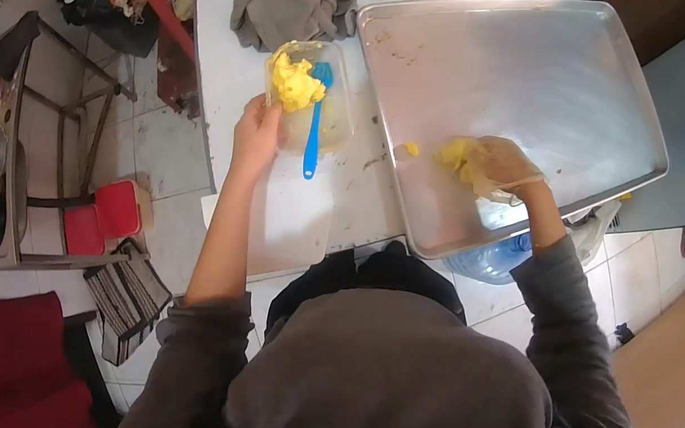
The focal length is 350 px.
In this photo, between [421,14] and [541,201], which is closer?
[541,201]

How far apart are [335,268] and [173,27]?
36.56 inches

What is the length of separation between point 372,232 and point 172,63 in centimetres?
114.5

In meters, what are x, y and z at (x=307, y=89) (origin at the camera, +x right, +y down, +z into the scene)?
(-0.048, -0.161, 0.428)

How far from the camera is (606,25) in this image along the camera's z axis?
0.495 meters

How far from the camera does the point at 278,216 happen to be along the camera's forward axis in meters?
0.474

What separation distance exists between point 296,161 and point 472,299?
1112 millimetres

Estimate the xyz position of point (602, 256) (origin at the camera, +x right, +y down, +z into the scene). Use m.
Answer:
(1.222, 0.255, 1.293)

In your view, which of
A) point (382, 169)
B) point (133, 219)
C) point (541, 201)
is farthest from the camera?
point (133, 219)

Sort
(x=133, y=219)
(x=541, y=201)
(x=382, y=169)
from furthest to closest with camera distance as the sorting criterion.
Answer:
1. (x=133, y=219)
2. (x=382, y=169)
3. (x=541, y=201)

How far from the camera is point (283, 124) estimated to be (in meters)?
0.464

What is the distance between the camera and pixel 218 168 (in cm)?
48.2

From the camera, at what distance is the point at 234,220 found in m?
0.367

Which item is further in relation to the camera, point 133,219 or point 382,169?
point 133,219

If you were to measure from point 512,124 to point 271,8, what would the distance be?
17.06 inches

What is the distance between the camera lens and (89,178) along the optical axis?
129.2 centimetres

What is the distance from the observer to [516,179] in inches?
14.90

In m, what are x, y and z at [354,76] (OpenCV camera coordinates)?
(0.017, -0.209, 0.494)

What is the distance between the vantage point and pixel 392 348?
9.26 inches

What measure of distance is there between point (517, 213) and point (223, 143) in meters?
0.454

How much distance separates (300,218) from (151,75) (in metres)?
1.307

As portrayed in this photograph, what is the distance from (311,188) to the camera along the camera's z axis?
478 millimetres
